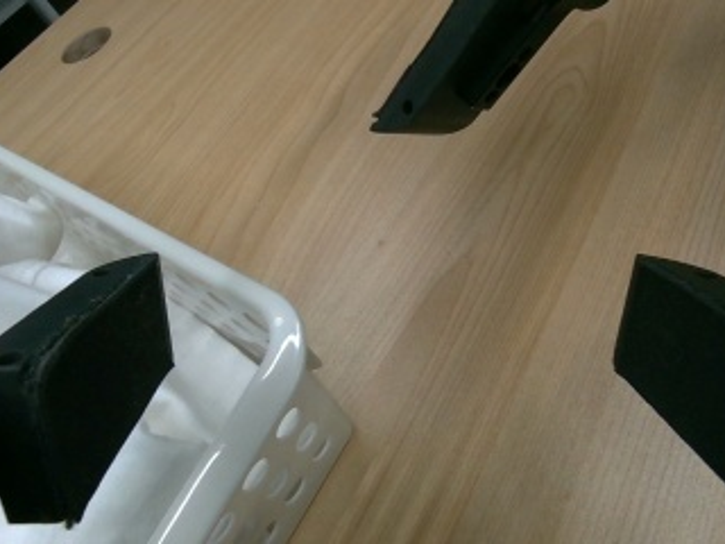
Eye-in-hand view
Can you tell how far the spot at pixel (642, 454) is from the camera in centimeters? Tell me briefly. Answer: Somewhere near 15.5 centimeters.
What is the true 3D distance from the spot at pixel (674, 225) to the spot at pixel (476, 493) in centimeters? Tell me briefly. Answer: About 12.6 centimeters.
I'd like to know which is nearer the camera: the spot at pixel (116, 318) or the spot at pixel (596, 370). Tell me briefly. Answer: Going with the spot at pixel (116, 318).
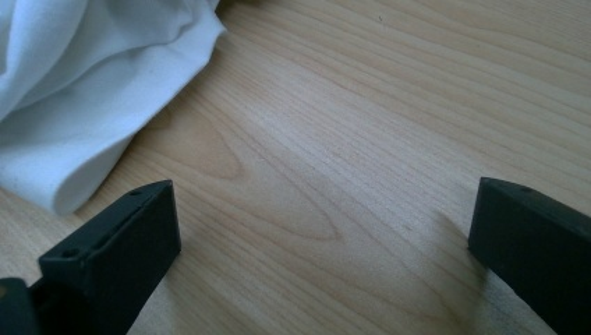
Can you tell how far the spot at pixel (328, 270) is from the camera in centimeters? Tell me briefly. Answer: Somewhere near 9.4 centimeters.
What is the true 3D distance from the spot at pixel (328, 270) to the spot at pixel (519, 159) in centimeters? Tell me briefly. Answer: About 8.2 centimeters.
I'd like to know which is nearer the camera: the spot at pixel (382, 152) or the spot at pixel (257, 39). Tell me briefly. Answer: Going with the spot at pixel (382, 152).
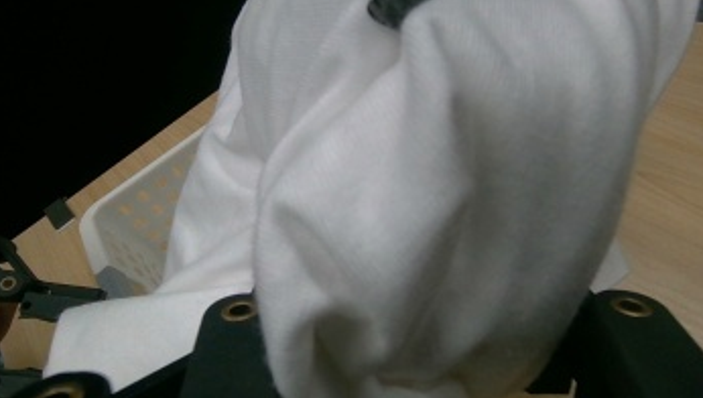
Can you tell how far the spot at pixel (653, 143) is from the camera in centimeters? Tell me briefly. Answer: Somewhere near 31.3 centimeters.
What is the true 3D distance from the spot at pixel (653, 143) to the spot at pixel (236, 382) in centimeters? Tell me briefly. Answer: About 35.3 centimeters.
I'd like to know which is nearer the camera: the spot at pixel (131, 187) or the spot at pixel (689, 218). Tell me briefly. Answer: Going with the spot at pixel (689, 218).
